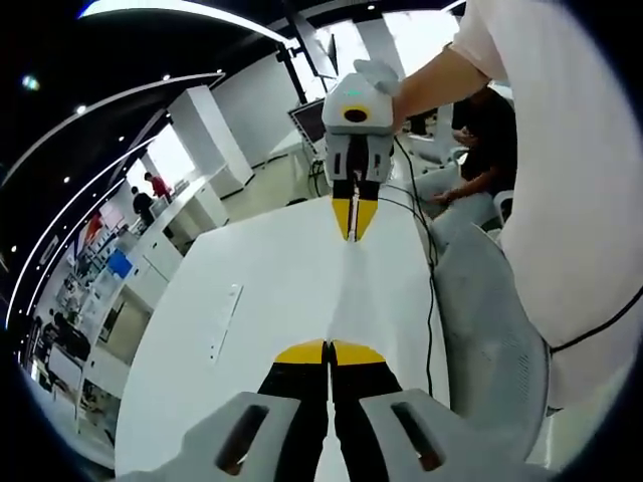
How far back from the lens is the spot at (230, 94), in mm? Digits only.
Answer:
3580
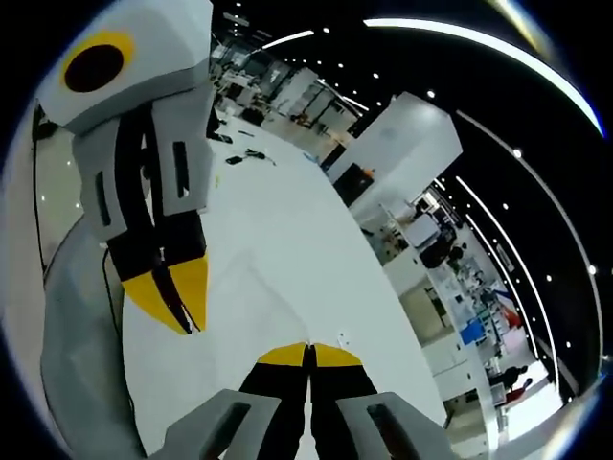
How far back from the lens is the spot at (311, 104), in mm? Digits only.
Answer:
5310
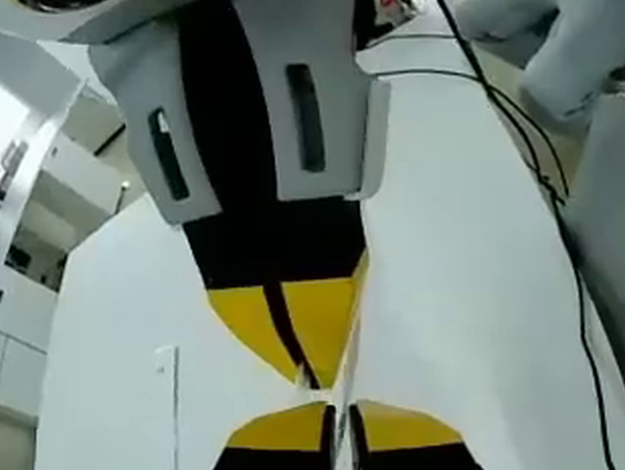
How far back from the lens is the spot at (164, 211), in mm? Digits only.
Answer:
122
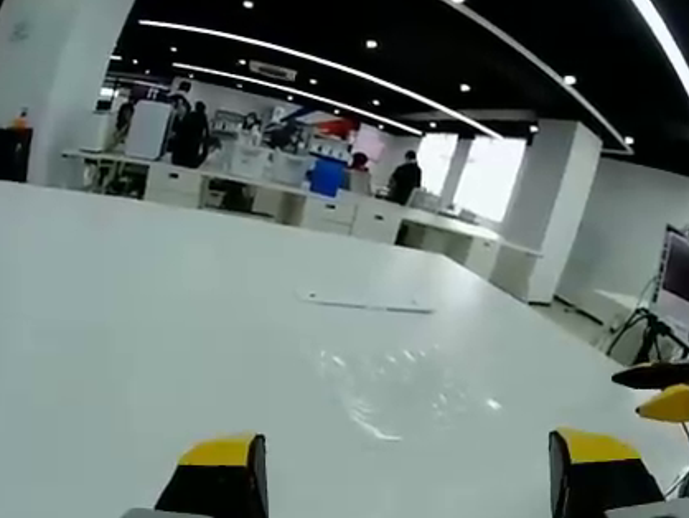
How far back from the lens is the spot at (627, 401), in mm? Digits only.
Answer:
452
